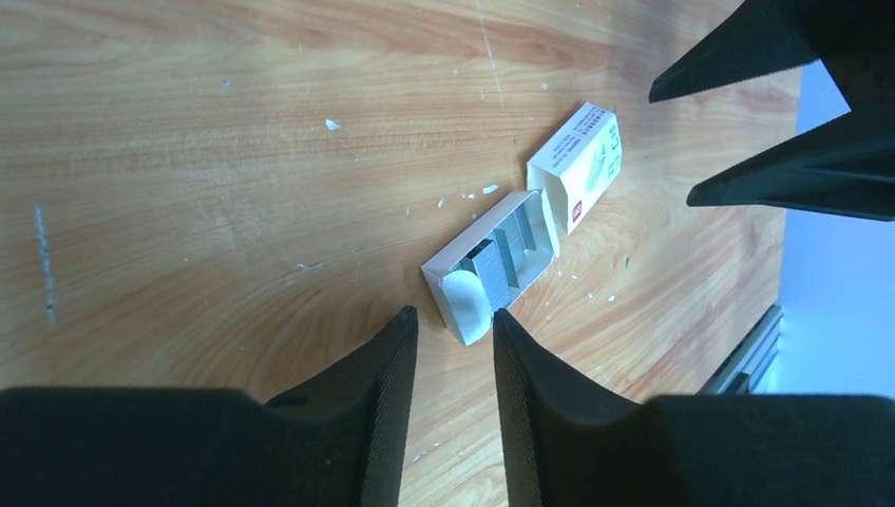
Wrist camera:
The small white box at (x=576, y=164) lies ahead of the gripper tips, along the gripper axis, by 6.5 cm.
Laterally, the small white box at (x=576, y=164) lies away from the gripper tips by 4.8 cm to the right.
